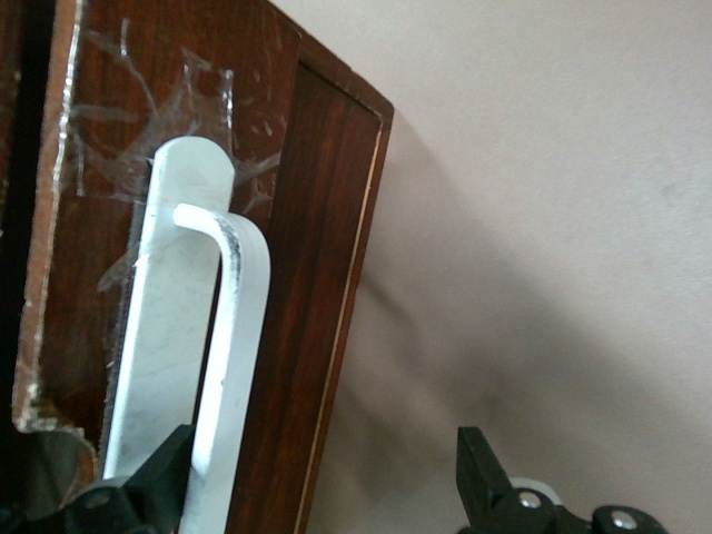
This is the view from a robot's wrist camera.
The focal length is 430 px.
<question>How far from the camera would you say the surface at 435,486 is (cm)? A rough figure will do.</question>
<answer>27</answer>
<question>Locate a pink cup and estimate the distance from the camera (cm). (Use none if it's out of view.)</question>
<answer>none</answer>
